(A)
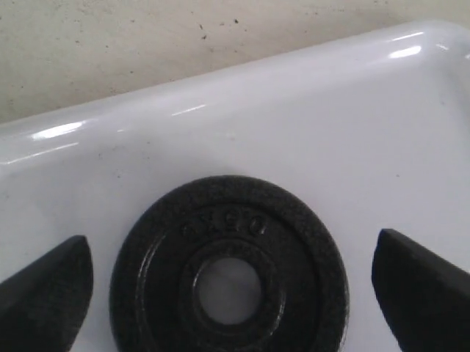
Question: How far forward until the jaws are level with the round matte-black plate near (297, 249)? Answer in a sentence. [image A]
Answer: Along the gripper's pointing direction, the round matte-black plate near (297, 249) lies ahead of the fingertips by 20 millimeters.

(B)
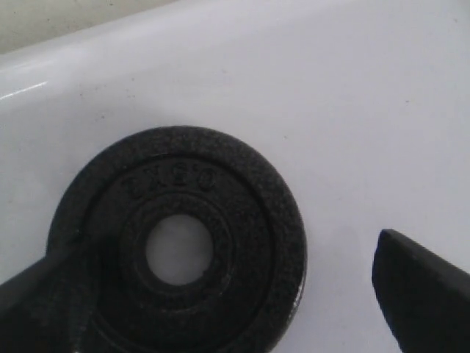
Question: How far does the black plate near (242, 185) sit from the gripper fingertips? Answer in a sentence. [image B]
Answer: The black plate near (242, 185) lies roughly 26 millimeters from the fingertips.

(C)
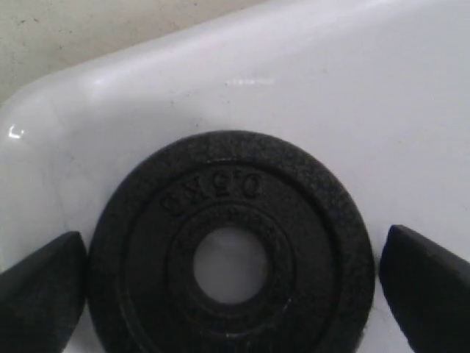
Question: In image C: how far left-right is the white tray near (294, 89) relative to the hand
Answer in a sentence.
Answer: The off-center distance of the white tray near (294, 89) from the gripper centerline is 21 millimeters right.

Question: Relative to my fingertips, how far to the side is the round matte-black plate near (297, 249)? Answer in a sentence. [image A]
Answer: The sideways correction needed to align the end effector with the round matte-black plate near (297, 249) is 24 millimeters right.

